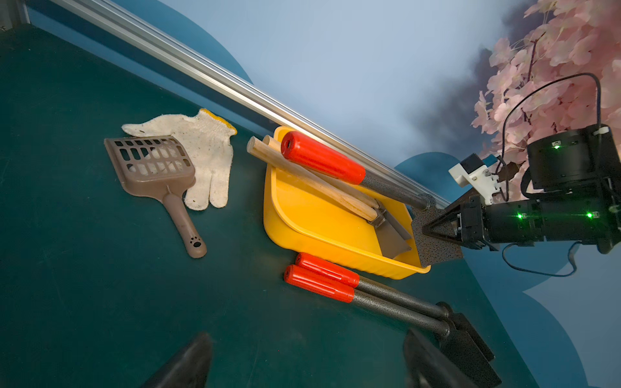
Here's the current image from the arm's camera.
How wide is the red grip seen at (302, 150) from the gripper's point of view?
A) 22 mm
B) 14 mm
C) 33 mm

C) 33 mm

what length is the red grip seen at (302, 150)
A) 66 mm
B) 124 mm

B) 124 mm

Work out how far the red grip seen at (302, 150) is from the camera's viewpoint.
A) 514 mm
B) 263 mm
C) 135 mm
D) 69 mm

B) 263 mm

